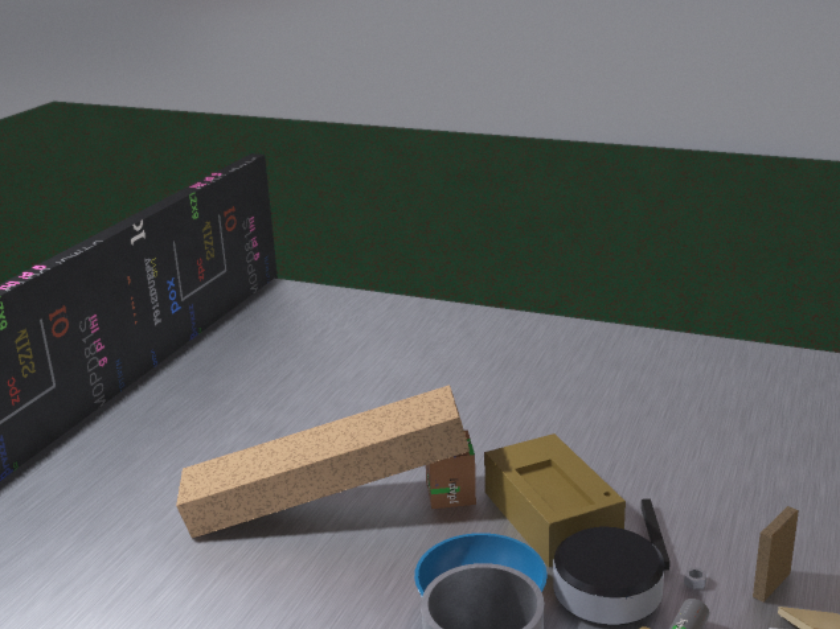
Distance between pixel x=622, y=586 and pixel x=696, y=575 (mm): 90
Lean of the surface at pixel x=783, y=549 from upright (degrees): 0
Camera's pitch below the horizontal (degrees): 25
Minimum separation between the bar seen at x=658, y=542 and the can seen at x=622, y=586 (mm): 10
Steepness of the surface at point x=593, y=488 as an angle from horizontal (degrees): 1
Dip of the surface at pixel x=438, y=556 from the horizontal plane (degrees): 64
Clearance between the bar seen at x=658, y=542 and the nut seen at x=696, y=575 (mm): 15
